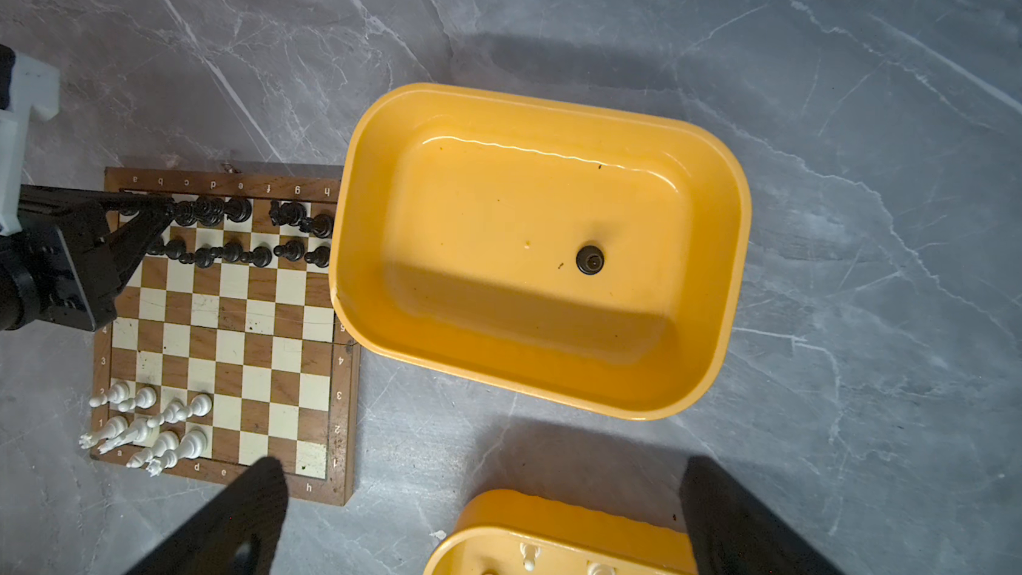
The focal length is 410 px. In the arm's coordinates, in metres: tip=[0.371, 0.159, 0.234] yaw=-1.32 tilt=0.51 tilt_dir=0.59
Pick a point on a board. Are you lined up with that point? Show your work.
Board: at (238, 333)
Where the gripper would land: (530, 319)
Error right in the picture ≈ -0.235 m
Error up in the picture ≈ -0.015 m
Picture right, in the arm's axes = (cos(yaw), sin(yaw)) = (cos(-1.32), sin(-1.32)) = (0.248, -0.969)
Picture up, in the arm's axes = (-sin(yaw), cos(yaw)) = (0.969, 0.248)
Move = error right × picture right + error up × picture up = -0.235 × (0.248, -0.969) + (-0.015) × (0.969, 0.248) = (-0.073, 0.224) m
Goal = tip + move = (0.371, 0.159) + (-0.073, 0.224) = (0.298, 0.383) m
Distance to move = √((-0.073)² + 0.224²) = 0.236 m
Lined up (within 0.02 m)? 0.236 ≥ 0.02, so no
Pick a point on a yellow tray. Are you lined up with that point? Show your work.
Yellow tray: at (485, 181)
Where the gripper would land: (530, 319)
Error right in the picture ≈ -0.034 m
Error up in the picture ≈ 0.097 m
Picture right, in the arm's axes = (cos(yaw), sin(yaw)) = (cos(-1.32), sin(-1.32)) = (0.248, -0.969)
Picture up, in the arm's axes = (-sin(yaw), cos(yaw)) = (0.969, 0.248)
Move = error right × picture right + error up × picture up = -0.034 × (0.248, -0.969) + 0.097 × (0.969, 0.248) = (0.086, 0.057) m
Goal = tip + move = (0.371, 0.159) + (0.086, 0.057) = (0.457, 0.216) m
Distance to move = √(0.086² + 0.057²) = 0.103 m
Lined up (within 0.02 m)? 0.103 ≥ 0.02, so no
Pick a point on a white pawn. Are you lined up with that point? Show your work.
White pawn: at (117, 424)
Where the gripper would land: (530, 319)
Error right in the picture ≈ -0.345 m
Error up in the picture ≈ -0.090 m
Picture right, in the arm's axes = (cos(yaw), sin(yaw)) = (cos(-1.32), sin(-1.32)) = (0.248, -0.969)
Picture up, in the arm's axes = (-sin(yaw), cos(yaw)) = (0.969, 0.248)
Move = error right × picture right + error up × picture up = -0.345 × (0.248, -0.969) + (-0.090) × (0.969, 0.248) = (-0.173, 0.312) m
Goal = tip + move = (0.371, 0.159) + (-0.173, 0.312) = (0.198, 0.471) m
Distance to move = √((-0.173)² + 0.312²) = 0.357 m
Lined up (within 0.02 m)? 0.357 ≥ 0.02, so no
